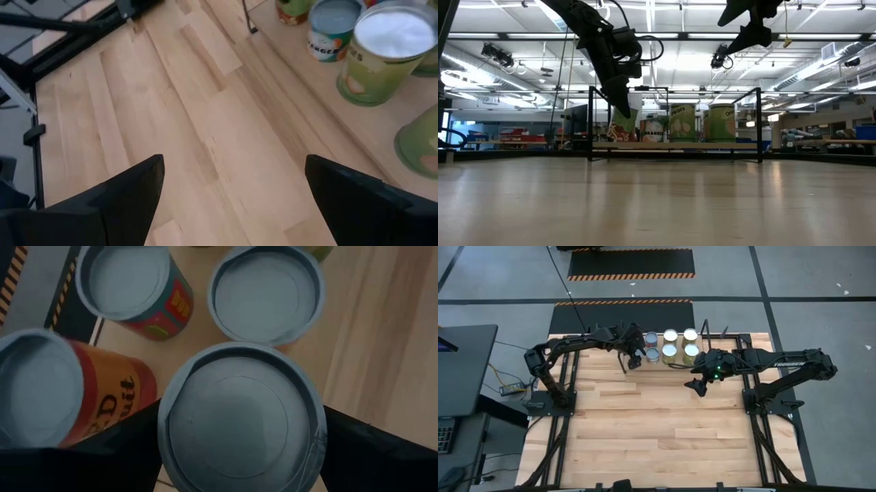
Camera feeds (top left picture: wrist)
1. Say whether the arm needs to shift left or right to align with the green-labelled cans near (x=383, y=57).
Right, that's it.
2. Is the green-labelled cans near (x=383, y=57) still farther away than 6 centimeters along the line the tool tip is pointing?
yes
